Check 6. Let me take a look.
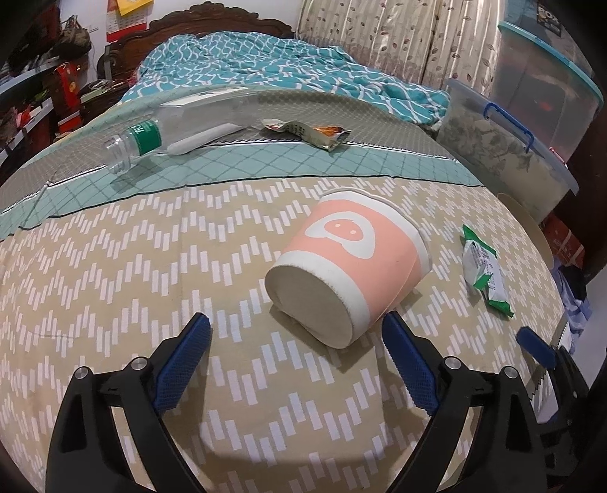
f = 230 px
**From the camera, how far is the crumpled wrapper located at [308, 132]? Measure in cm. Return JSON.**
{"answer_cm": 26.7}

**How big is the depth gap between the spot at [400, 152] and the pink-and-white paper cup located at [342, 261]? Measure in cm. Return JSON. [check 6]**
{"answer_cm": 22.7}

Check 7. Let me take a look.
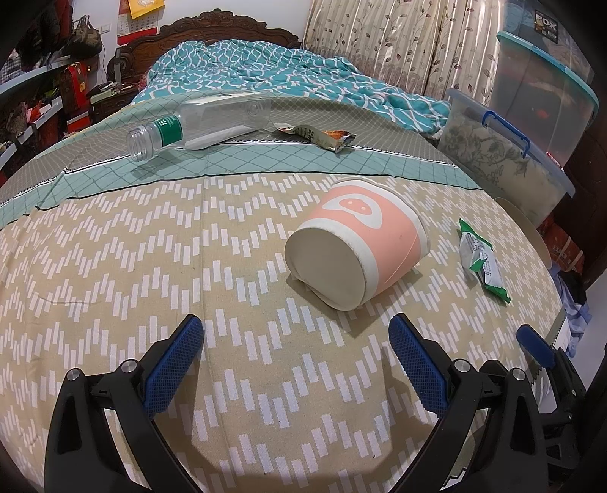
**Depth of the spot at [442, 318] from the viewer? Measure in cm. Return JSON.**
{"answer_cm": 14.4}

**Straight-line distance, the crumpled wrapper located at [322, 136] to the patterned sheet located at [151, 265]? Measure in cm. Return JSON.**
{"answer_cm": 26.1}

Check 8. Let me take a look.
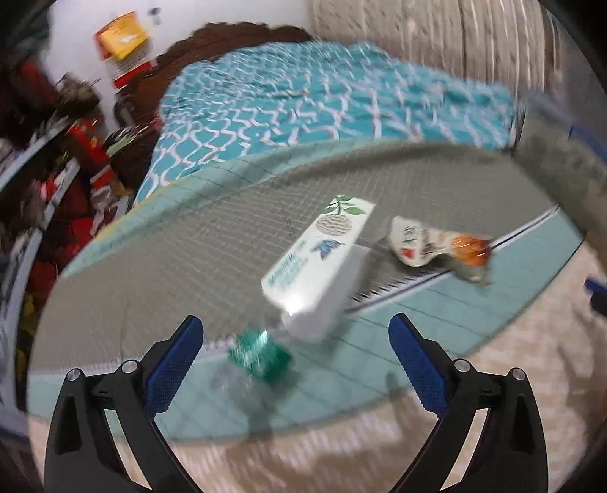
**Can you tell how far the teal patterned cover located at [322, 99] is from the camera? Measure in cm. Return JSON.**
{"answer_cm": 58.8}

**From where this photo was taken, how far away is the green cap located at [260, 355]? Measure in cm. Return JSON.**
{"answer_cm": 13.2}

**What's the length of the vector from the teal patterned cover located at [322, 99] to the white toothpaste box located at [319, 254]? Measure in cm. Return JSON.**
{"answer_cm": 63.7}

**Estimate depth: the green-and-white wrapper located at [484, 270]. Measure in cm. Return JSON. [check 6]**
{"answer_cm": 15.1}

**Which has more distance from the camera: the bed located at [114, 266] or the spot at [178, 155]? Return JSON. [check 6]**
{"answer": "spot at [178, 155]"}

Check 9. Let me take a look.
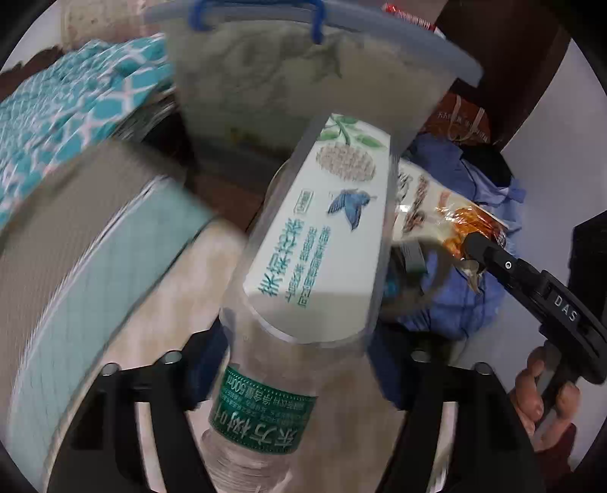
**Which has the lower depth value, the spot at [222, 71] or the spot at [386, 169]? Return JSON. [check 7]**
{"answer": "spot at [386, 169]"}

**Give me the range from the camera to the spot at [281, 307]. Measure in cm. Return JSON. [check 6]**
{"answer_cm": 12.2}

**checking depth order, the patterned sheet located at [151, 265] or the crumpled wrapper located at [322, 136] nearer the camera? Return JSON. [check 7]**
{"answer": "patterned sheet"}

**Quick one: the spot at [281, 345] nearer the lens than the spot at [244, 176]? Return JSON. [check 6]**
{"answer": true}

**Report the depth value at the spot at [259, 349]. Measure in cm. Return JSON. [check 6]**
{"answer_cm": 11.6}

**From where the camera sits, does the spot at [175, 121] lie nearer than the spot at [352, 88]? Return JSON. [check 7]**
{"answer": true}

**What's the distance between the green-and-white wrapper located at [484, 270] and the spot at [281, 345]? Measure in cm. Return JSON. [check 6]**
{"answer_cm": 17.4}

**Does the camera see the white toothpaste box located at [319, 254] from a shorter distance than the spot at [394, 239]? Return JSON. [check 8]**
{"answer": true}

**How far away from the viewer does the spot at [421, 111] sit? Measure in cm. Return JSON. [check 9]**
{"answer_cm": 20.7}

